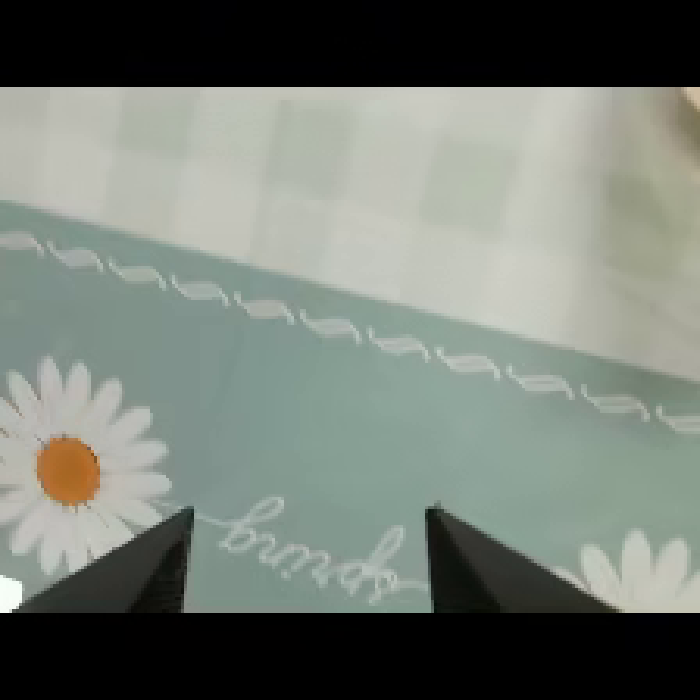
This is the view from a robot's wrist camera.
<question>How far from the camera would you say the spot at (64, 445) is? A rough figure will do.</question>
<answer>0.40 metres</answer>
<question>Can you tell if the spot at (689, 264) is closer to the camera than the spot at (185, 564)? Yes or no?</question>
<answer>no</answer>
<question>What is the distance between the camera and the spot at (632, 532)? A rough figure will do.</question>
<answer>0.34 metres</answer>
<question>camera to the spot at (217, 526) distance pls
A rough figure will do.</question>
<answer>0.39 metres</answer>
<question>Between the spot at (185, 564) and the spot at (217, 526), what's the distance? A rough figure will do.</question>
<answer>0.20 metres</answer>
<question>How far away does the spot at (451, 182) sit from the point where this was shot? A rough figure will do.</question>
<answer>0.34 metres</answer>
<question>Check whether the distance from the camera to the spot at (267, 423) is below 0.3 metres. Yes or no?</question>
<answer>no</answer>
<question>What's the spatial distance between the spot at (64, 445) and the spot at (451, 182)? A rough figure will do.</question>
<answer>0.25 metres</answer>
